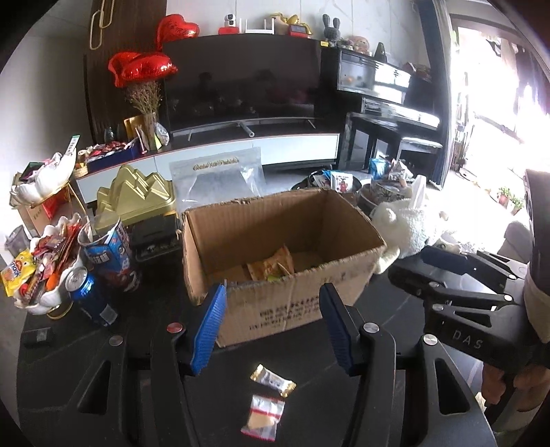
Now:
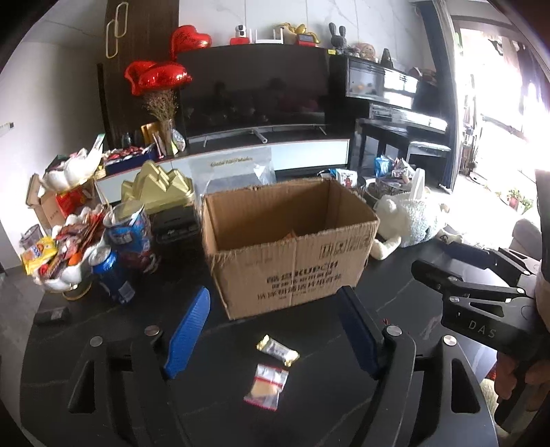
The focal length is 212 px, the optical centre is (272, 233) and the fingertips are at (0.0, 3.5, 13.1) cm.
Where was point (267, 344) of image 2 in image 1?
[261, 374]
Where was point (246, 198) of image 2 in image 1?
[233, 213]
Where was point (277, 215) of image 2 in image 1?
[268, 230]
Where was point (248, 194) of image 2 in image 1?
[235, 208]
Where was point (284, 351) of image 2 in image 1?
[280, 382]
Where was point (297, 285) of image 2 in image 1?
[292, 314]
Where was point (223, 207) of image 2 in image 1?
[208, 224]
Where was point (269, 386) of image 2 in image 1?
[266, 417]
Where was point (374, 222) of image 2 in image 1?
[380, 248]
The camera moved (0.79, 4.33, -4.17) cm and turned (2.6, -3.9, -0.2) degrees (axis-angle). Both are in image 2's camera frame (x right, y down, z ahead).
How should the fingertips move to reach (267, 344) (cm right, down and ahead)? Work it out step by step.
Match in image 1: (261, 374)
Lens distortion: too large to triangulate
Estimated depth ≈ 27.6 cm
Right of the camera ≈ -0.7 cm
Down from the camera ≈ 15.9 cm
Offset = (right, down, depth) - fingertips = (-0.7, 15.9, 27.6) - (0.0, 3.5, 13.1) = (-0.7, 12.4, 14.5) cm
Between the fingers? no
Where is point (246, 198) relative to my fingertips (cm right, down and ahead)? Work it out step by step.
Match in image 1: (233, 213)
Lens distortion: small
With the camera's turn undone = (233, 213) rotated by (-2.6, 3.9, 0.2) degrees = (248, 223)
Parallax in y = 223 - 198 = 25 px
Pixels from centre = 223 - 233 = -10 px
Depth = (focal length · move down - pixels from centre · move ahead) / parallax = (212 · 4.33 - (-10) · (-4.17)) / 25 = (917.96 - 41.7) / 25 = 876.26 / 25 = 35.1 cm
Right of the camera ≈ -4.4 cm
Down from the camera ≈ -5.9 cm
Offset = (right, down, depth) - fingertips = (-4.4, -5.9, 35.1) - (0.0, 3.5, 13.1) = (-4.4, -9.4, 22.0) cm
Between the fingers? no
